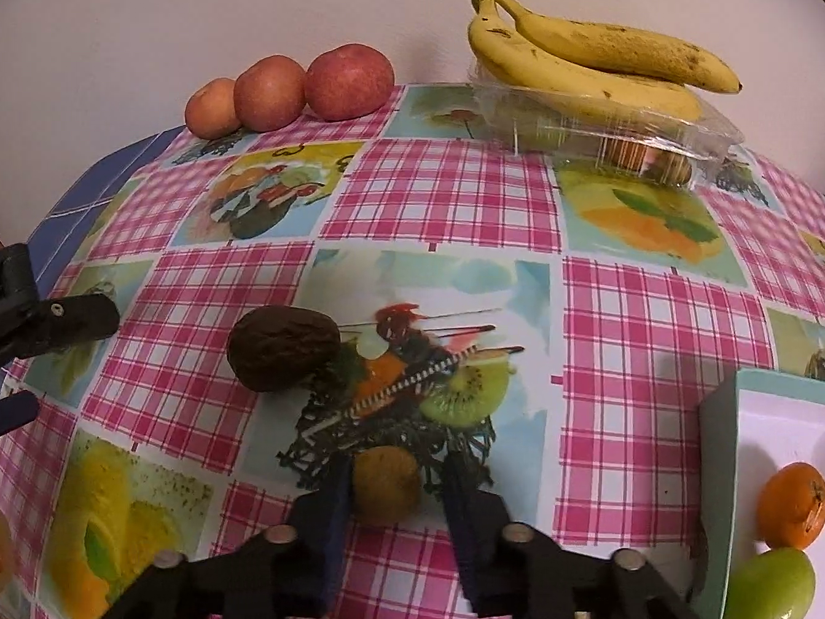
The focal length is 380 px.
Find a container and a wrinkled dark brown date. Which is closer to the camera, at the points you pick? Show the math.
Container: pixel (666, 150), depth ~ 16.3 cm
Wrinkled dark brown date: pixel (277, 345), depth ~ 13.4 cm
Depths: 13.4 < 16.3
Answer: wrinkled dark brown date
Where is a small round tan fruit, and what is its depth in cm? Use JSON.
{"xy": [209, 114], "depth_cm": 28.6}
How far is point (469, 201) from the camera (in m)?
0.19
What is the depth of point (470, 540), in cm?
7.9
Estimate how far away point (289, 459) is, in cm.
14.1
